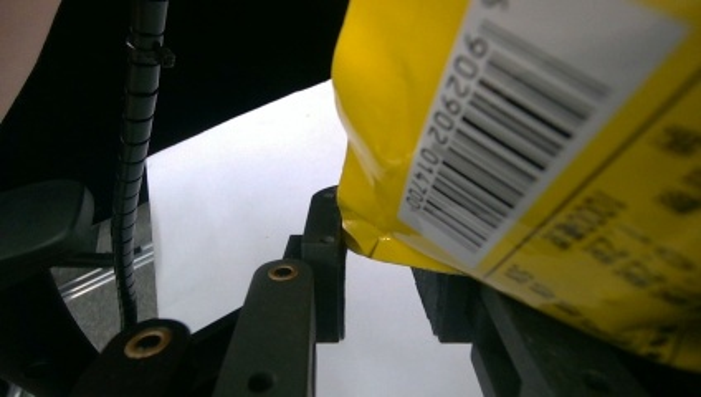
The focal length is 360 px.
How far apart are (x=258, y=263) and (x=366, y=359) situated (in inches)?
4.22

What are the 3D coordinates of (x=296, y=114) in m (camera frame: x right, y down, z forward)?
(-0.057, -0.089, 0.384)

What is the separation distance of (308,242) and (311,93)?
0.35m

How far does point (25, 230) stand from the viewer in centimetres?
24.0

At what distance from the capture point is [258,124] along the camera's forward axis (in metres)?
0.39

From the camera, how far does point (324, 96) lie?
395mm

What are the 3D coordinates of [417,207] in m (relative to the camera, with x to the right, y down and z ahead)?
(0.012, 0.002, 0.064)

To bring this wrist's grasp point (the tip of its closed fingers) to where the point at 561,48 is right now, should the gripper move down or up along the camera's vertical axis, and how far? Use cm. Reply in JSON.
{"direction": "up", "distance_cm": 2.3}

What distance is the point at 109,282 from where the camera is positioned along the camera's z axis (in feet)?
3.81

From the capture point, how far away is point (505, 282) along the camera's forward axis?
61 millimetres

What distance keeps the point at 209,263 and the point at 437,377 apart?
0.18m

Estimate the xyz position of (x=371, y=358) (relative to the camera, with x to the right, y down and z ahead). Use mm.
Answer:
(12, 90, 202)

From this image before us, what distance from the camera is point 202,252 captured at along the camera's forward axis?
0.28m

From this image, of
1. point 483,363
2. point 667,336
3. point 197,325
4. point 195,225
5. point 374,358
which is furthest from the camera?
point 195,225

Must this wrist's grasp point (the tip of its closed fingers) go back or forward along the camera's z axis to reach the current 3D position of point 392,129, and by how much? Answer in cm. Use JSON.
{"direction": "back", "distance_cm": 5.2}

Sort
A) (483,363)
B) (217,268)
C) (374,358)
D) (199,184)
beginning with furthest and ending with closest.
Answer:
1. (199,184)
2. (217,268)
3. (374,358)
4. (483,363)

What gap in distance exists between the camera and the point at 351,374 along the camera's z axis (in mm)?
199

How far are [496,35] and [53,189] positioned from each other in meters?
0.34

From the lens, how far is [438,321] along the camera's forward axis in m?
0.08

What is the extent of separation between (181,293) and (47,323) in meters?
0.14

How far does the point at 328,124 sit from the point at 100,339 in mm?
1083

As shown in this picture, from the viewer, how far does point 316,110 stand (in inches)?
14.98

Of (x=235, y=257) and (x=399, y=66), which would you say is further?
(x=235, y=257)

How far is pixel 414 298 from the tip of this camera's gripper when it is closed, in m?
0.12

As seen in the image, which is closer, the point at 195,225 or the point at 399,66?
the point at 399,66

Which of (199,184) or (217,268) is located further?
(199,184)

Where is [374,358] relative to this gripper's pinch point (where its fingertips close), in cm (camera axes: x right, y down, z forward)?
(0.5, 8.4, 8.9)
